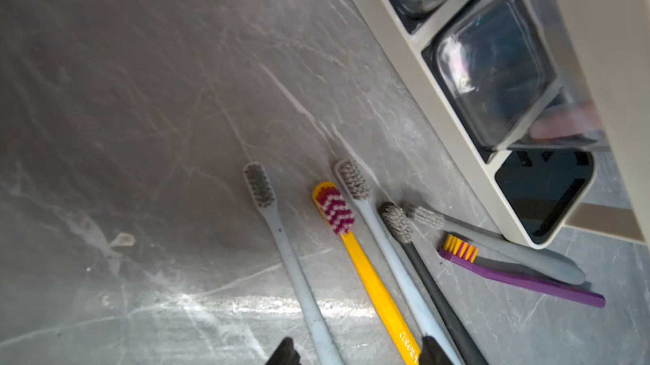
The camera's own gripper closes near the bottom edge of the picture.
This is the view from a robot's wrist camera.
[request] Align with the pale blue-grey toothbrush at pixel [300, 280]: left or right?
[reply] Left, as far as I can tell.
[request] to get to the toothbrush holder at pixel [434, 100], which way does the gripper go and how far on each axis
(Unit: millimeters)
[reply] 38 mm right, 67 mm up and 85 mm forward to reach the toothbrush holder at pixel [434, 100].
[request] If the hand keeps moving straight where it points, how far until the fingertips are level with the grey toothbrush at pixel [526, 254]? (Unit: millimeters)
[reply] It's 96 mm.
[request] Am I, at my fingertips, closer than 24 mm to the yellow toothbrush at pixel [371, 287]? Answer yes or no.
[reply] no
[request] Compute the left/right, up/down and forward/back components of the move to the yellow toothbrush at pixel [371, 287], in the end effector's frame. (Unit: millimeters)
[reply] In the end effector's own frame, reaching the yellow toothbrush at pixel [371, 287] takes a move of 6 mm right, 23 mm down and 53 mm forward.
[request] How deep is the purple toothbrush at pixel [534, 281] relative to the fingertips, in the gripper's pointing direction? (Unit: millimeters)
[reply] 90 mm from the fingertips.
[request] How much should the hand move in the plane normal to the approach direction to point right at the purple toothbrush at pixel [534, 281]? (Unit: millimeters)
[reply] In the gripper frame, pointing the fingers straight at the purple toothbrush at pixel [534, 281] calls for a shift of 128 mm right and 53 mm down.
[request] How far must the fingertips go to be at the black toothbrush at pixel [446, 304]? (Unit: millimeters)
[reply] roughly 98 mm
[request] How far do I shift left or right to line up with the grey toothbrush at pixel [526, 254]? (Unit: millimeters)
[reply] Roughly 121 mm right for the grey toothbrush at pixel [526, 254].
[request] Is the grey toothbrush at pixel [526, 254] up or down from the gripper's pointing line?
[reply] For pointing at the grey toothbrush at pixel [526, 254], the required vertical shift in the tool frame is down.
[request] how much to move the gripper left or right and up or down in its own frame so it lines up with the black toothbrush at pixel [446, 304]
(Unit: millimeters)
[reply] To line the gripper up with the black toothbrush at pixel [446, 304] in its own frame, it should move 55 mm right and 48 mm down.
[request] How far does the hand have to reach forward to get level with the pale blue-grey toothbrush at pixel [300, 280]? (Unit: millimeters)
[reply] 47 mm ahead.
